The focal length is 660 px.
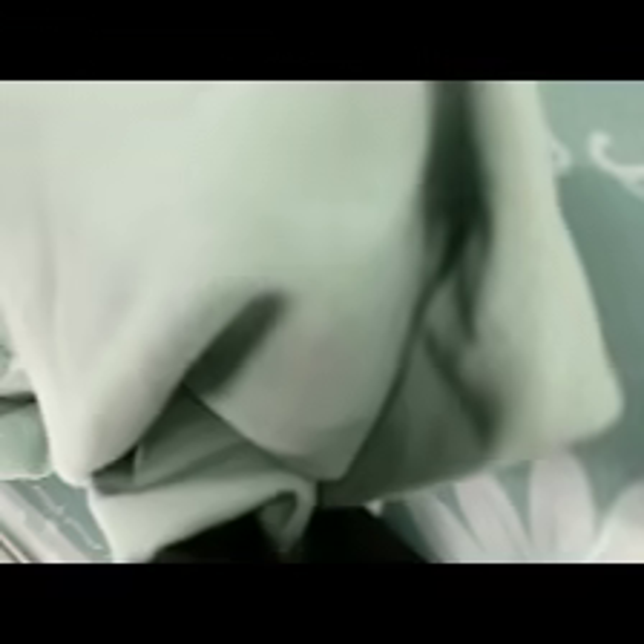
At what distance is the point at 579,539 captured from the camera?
0.141 meters

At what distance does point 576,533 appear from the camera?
0.141m

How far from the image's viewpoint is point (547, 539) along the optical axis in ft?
0.480
